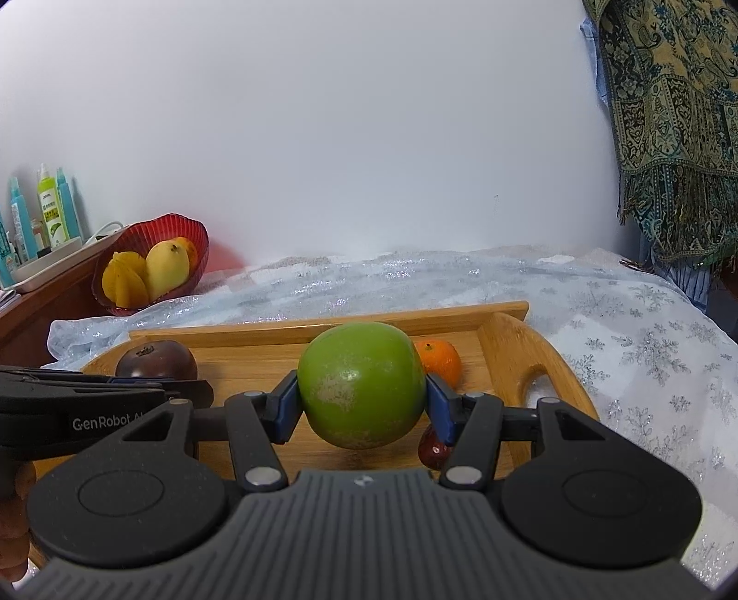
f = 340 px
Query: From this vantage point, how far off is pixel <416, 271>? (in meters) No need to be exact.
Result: Its depth is about 0.42m.
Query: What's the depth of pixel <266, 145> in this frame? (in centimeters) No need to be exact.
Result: That's 52cm.
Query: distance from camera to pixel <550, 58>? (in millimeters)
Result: Close to 397mm.
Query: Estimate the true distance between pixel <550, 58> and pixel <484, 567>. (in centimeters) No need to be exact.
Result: I get 62cm.
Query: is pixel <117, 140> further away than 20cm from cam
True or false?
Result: True
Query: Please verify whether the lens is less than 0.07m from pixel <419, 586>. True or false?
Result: True
